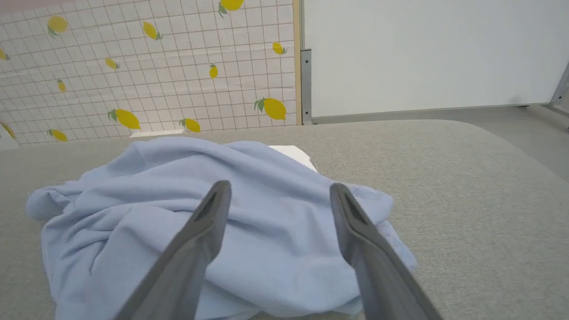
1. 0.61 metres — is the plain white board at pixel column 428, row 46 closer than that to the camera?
no
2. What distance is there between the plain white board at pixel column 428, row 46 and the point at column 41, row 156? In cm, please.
126
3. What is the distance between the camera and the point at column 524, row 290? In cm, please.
19
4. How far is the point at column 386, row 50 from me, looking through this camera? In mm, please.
1021
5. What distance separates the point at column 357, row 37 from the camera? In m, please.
0.99
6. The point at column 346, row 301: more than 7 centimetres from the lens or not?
yes
